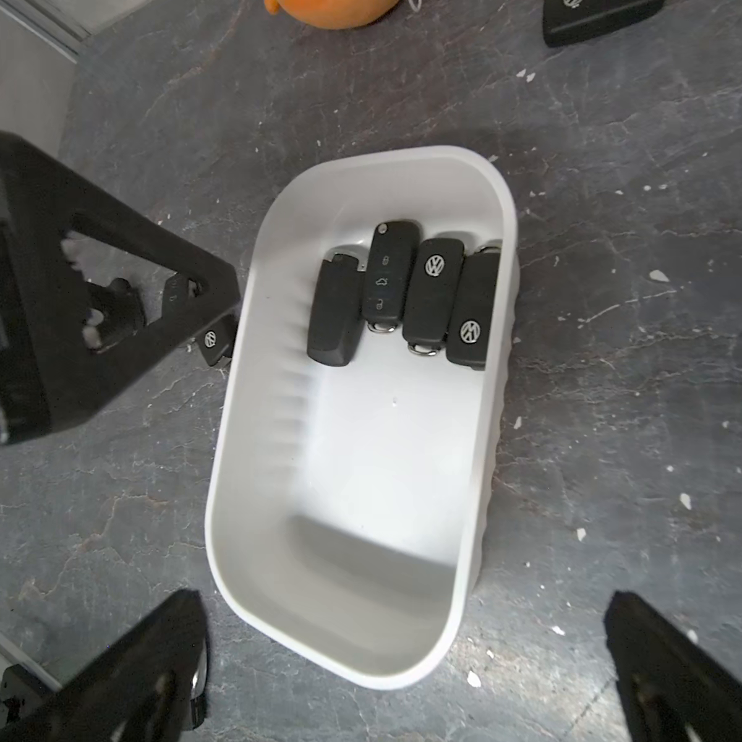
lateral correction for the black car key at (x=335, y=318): Left
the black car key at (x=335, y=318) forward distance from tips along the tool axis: 20.2 centimetres
